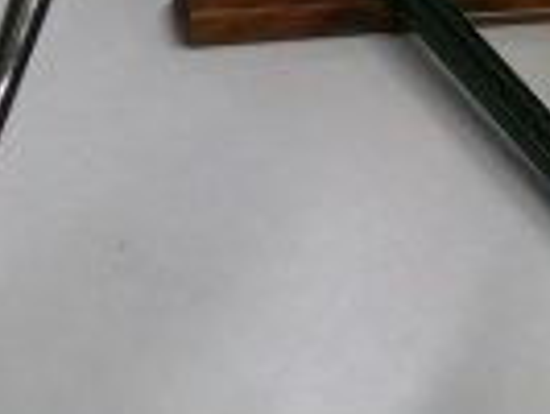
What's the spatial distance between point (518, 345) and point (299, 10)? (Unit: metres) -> Somewhere around 0.090 m.
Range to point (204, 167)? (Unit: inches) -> 7.2 in or so.
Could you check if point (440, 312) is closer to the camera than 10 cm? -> no
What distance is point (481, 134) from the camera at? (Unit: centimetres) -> Around 20.1 cm.
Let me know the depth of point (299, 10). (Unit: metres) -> Looks like 0.206 m.
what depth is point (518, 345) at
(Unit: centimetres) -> Looks like 16.7 cm.
